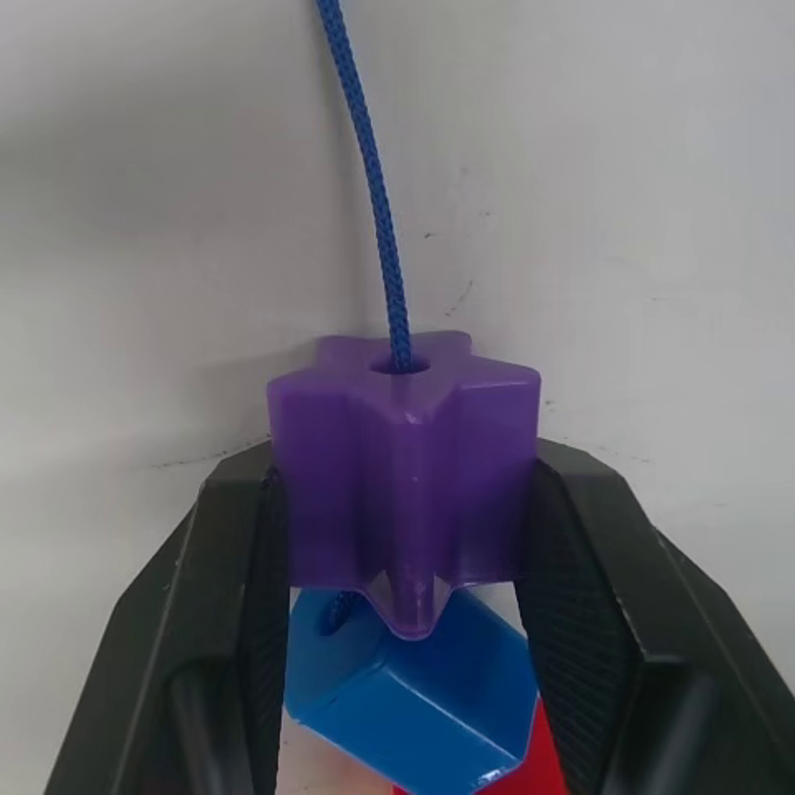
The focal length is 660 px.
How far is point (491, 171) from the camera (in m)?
0.09
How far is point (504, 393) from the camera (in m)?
0.08
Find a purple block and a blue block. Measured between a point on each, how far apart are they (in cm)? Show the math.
Purple block: pixel (406, 471), depth ≈ 7.5 cm
Blue block: pixel (434, 711), depth ≈ 9.0 cm
Difference in the image plane ≈ 3.6 cm
Depth difference = 9.0 − 7.5 = 1.5 cm
Distance = √(difference in the image plane² + depth difference²) = √(3.6² + 1.5²) = 3.9 cm
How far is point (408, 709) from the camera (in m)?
0.09
